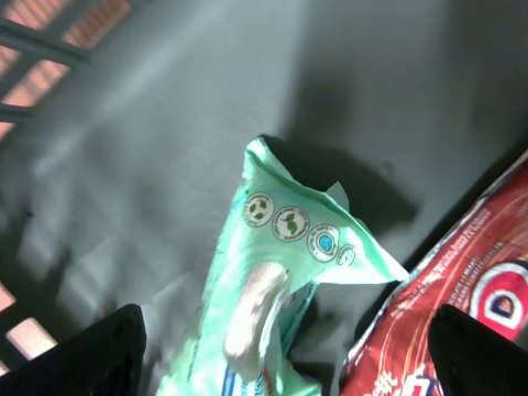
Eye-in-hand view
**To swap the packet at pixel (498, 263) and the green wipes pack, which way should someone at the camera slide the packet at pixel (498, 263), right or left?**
left

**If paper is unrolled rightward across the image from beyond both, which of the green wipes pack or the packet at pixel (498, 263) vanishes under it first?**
the green wipes pack

